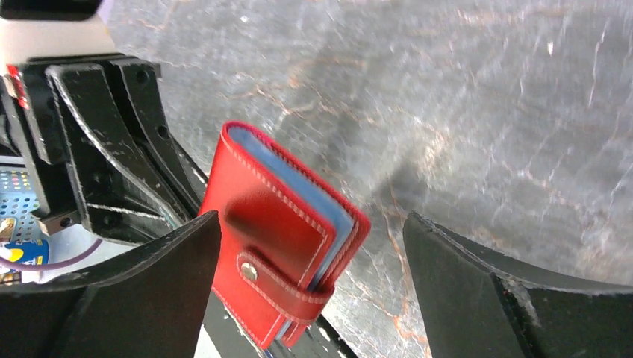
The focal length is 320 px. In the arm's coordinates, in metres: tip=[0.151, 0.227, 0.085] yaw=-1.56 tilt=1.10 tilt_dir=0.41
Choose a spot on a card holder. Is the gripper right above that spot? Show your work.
Card holder: pixel (276, 239)
Spot straight below the gripper: (311, 216)
Error right in the picture: about -0.007 m
Error up in the picture: about -0.009 m
Picture right, in the arm's axes = (cos(yaw), sin(yaw)) = (cos(-1.56), sin(-1.56)) = (0.011, -1.000)
Picture up, in the arm's axes = (-sin(yaw), cos(yaw)) = (1.000, 0.011)
Move = error right * picture right + error up * picture up = -0.007 * (0.011, -1.000) + (-0.009) * (1.000, 0.011) = (-0.009, 0.007) m
Goal = tip + move = (0.151, 0.227) + (-0.009, 0.007) = (0.142, 0.234) m
Distance to move = sqrt((-0.009)^2 + 0.007^2) = 0.011 m
Lined up (within 0.02 m)? 0.011 < 0.02, so yes
